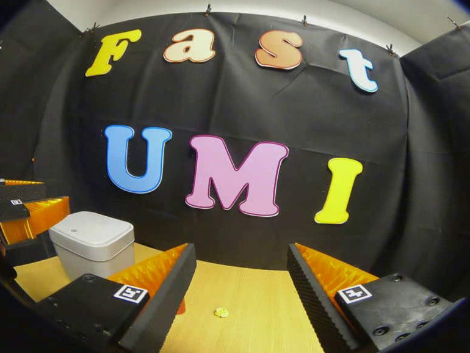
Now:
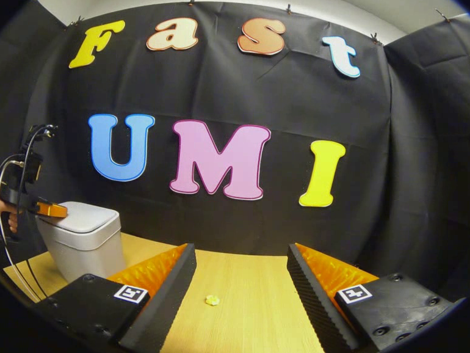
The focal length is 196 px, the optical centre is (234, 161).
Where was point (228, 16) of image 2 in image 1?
[245, 27]
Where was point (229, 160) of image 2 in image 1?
[245, 177]
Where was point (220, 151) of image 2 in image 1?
[236, 167]
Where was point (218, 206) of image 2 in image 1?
[234, 222]
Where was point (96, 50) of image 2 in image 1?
[113, 60]
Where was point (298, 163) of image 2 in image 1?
[315, 181]
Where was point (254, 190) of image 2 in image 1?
[270, 207]
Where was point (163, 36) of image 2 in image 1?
[180, 47]
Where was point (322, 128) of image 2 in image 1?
[340, 145]
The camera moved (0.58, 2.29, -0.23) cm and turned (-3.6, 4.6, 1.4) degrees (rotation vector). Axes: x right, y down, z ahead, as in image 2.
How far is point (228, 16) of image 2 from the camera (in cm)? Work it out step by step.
In image 1: (245, 27)
Lens distortion: too large to triangulate
Depth: about 69.0 cm
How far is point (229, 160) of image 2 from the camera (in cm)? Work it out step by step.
In image 1: (245, 177)
Lens distortion: small
Without the rotation = (245, 177) rotated by (3.6, -4.6, -1.4) degrees = (229, 165)
Shift in y = 165 - 160 = 5 px, too small to triangulate
Depth: about 73.1 cm
